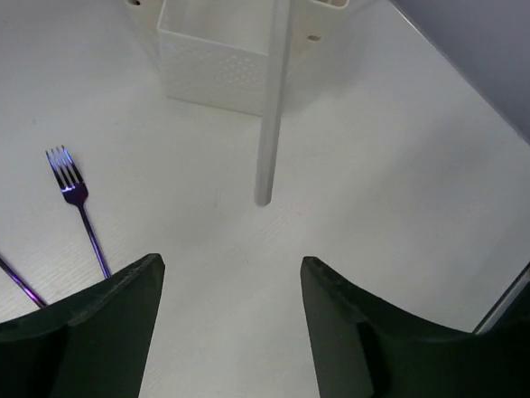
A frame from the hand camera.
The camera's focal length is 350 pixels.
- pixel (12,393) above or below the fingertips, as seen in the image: below
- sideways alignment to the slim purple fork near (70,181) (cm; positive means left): 17.2
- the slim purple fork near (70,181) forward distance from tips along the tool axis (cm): 17.6
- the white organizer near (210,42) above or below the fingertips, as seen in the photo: above
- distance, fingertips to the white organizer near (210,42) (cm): 24.2
